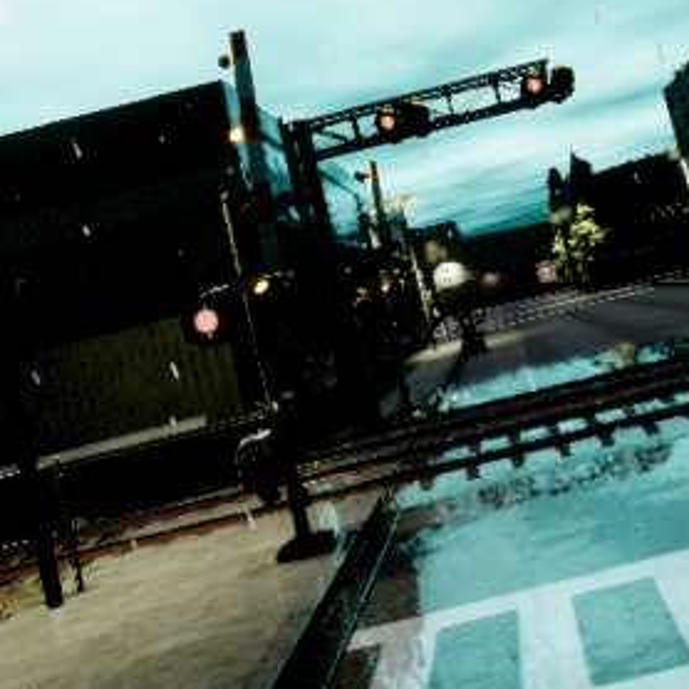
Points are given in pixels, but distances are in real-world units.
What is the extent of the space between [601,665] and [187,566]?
790 cm

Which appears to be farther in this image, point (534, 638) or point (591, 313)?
point (591, 313)

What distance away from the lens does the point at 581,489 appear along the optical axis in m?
11.8

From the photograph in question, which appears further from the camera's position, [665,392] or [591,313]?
[591,313]

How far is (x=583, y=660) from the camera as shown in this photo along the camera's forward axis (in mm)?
6932

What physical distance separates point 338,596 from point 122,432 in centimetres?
1100

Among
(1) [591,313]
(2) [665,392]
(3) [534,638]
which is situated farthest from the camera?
(1) [591,313]

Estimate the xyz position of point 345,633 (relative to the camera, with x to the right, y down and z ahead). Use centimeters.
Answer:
(12, 297, 908)

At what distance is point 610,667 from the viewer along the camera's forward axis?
667cm

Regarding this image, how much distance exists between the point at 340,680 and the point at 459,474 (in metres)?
6.48

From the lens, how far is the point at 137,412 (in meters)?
20.0

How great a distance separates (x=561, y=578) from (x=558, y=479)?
4129mm

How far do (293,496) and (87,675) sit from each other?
329 centimetres

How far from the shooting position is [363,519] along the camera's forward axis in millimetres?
12787

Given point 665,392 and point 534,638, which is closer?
point 534,638

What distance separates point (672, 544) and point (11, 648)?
8.48 m

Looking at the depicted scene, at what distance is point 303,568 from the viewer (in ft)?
36.8

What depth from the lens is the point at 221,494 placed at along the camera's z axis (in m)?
19.0

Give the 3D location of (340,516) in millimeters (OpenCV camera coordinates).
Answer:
(73, 2658, 13501)

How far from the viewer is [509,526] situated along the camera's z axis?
36.6 feet

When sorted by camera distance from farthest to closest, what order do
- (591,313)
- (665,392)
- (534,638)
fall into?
1. (591,313)
2. (665,392)
3. (534,638)

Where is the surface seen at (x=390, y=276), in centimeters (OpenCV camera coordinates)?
(150, -214, 2381)

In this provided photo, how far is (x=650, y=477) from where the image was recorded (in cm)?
1138
